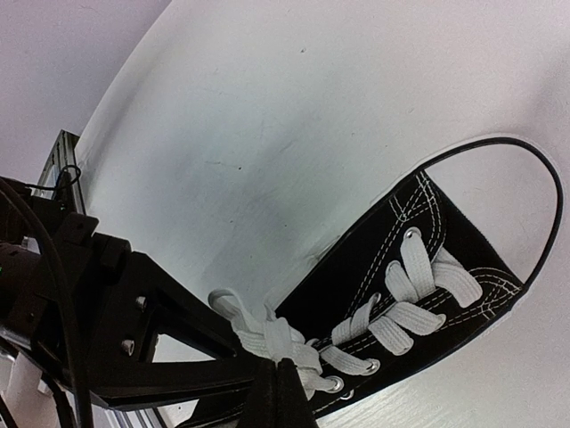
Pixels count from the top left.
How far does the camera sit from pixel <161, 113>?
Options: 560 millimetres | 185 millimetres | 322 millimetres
322 millimetres
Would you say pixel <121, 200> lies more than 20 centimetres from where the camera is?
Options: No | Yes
Yes
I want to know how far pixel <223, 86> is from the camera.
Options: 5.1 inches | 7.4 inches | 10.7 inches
10.7 inches
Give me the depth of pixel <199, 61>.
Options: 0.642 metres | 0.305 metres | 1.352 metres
0.305 metres
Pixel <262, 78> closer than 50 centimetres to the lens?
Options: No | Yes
Yes
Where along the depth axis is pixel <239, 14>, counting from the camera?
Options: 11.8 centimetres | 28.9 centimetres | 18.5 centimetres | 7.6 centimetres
28.9 centimetres
